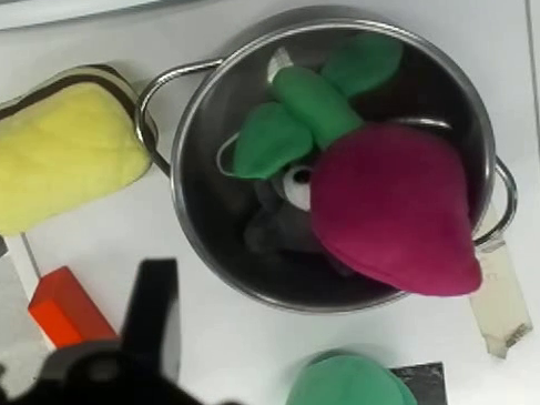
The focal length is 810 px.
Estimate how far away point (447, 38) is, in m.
0.33
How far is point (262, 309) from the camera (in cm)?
39.6
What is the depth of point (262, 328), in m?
0.40
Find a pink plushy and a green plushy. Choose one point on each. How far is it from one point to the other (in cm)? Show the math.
Pink plushy: at (388, 174), depth ≈ 29.6 cm
Green plushy: at (275, 138), depth ≈ 32.1 cm
Gap across the image ≈ 4.3 cm
Depth gap = 32.1 - 29.6 = 2.5 cm
Total distance = √(gap across the image² + depth gap²) = √(4.3² + 2.5²) = 5.0 cm
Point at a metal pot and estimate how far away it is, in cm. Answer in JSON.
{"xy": [428, 97], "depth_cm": 32.9}
